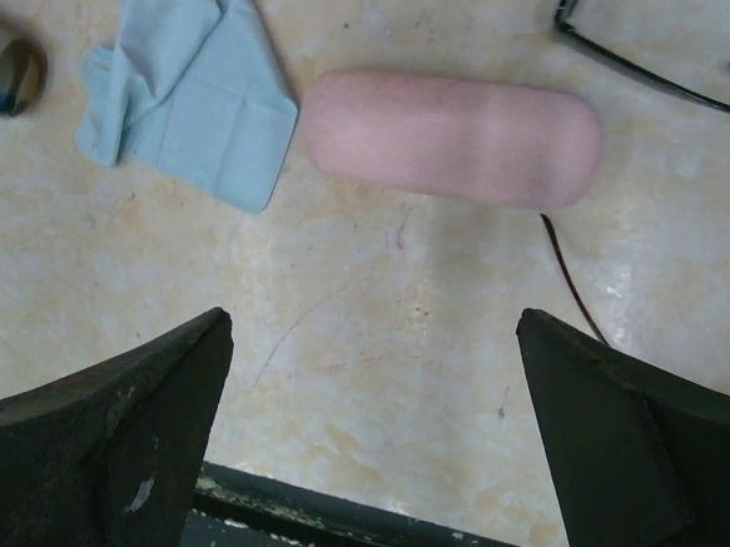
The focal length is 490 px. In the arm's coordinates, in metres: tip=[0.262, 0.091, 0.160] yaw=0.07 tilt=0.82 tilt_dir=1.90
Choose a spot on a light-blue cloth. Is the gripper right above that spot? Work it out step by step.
Light-blue cloth: pixel (188, 95)
Going straight down, the gripper lands at: (447, 264)
Error right in the picture ≈ -0.171 m
Error up in the picture ≈ 0.104 m
Picture right, in the arm's axes = (cos(yaw), sin(yaw)) = (cos(0.07), sin(0.07)) = (0.998, 0.070)
Picture up, in the arm's axes = (-sin(yaw), cos(yaw)) = (-0.070, 0.998)
Move = error right · picture right + error up · picture up = -0.171 · (0.998, 0.070) + 0.104 · (-0.070, 0.998) = (-0.178, 0.092) m
Goal = tip + move = (0.262, 0.091) + (-0.178, 0.092) = (0.084, 0.183) m
Distance to move = √((-0.178)² + 0.092²) = 0.200 m
Lined up (within 0.02 m)? 0.200 ≥ 0.02, so no
